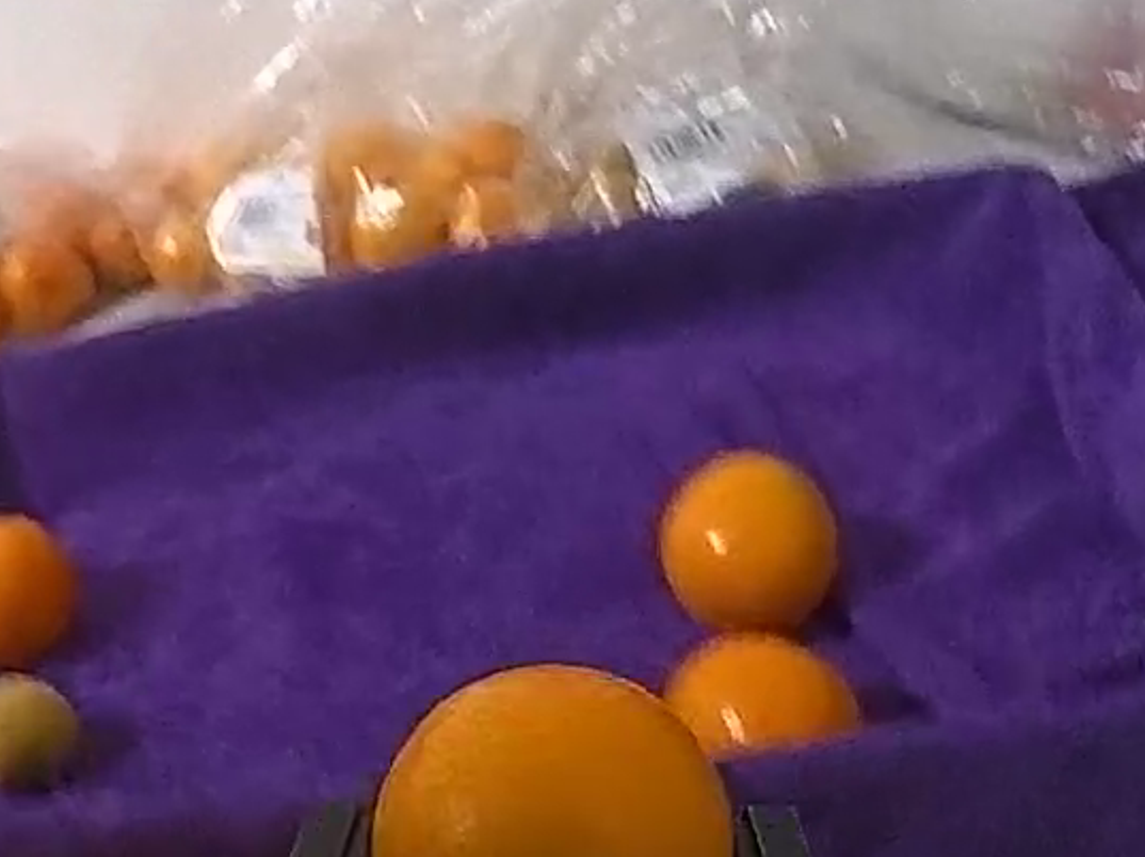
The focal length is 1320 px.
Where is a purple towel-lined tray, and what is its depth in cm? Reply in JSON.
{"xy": [331, 506], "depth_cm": 33.3}
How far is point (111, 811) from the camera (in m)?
0.21
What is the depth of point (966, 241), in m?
0.33
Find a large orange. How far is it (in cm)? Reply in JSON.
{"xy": [544, 823], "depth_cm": 10.1}
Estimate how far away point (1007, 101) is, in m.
0.35
